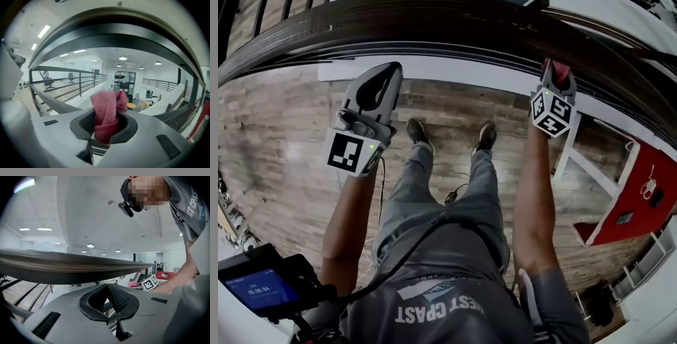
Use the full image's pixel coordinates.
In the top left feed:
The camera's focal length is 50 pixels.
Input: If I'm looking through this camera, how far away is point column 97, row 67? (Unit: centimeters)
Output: Close to 790.6 cm.
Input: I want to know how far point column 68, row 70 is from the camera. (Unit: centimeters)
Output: Approximately 105.6 cm.
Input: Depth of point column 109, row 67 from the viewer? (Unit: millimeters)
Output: 7724 mm from the camera.
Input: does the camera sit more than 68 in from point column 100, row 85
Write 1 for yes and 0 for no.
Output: 1
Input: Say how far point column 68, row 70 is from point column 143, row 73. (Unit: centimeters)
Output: ~950.1 cm
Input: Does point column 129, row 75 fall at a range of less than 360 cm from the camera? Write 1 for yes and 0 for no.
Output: 0
